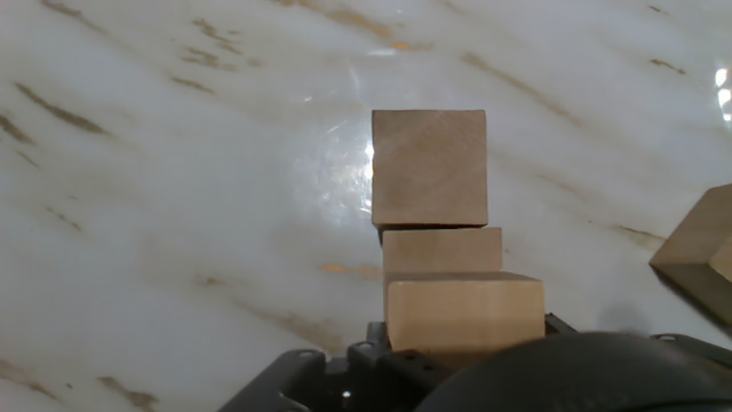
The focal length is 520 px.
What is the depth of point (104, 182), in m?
0.327
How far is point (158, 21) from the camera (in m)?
0.335
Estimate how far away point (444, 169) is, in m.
0.258
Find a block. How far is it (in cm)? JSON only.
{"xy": [430, 152], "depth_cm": 25.9}
